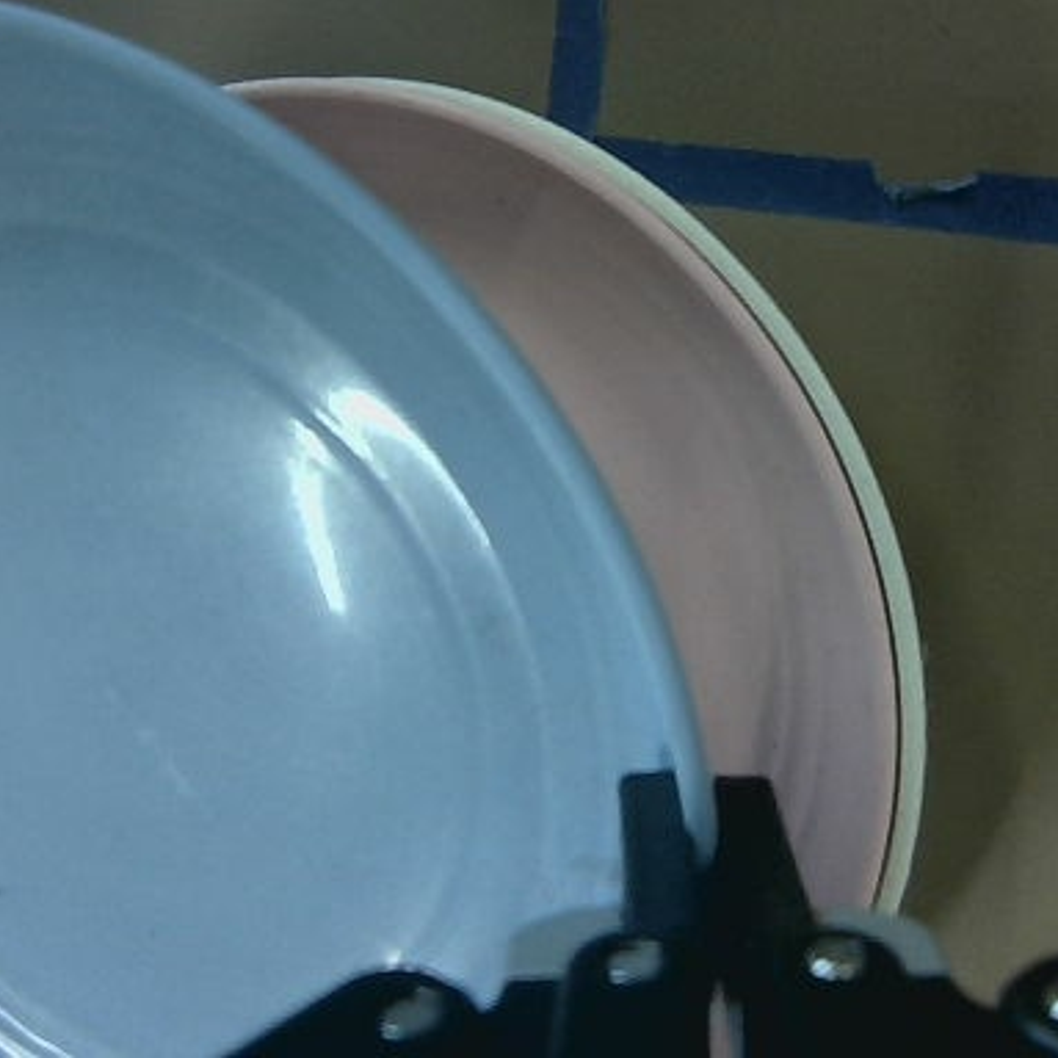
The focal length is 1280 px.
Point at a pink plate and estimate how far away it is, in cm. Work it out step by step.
Position in the image: (722, 443)
Edges: (428, 87), (918, 783)
Span in the image = √((918 - 428)² + (783 - 87)²) = 851 px
True span ≈ 13.0 cm
Distance = focal length · true span / span in the image = 1280 · 13.0 / 851 = 19.6 cm
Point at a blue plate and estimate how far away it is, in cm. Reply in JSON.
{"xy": [194, 664], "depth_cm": 18.8}
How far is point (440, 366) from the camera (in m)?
0.16
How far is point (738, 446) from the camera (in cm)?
20.3
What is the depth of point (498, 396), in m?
0.16
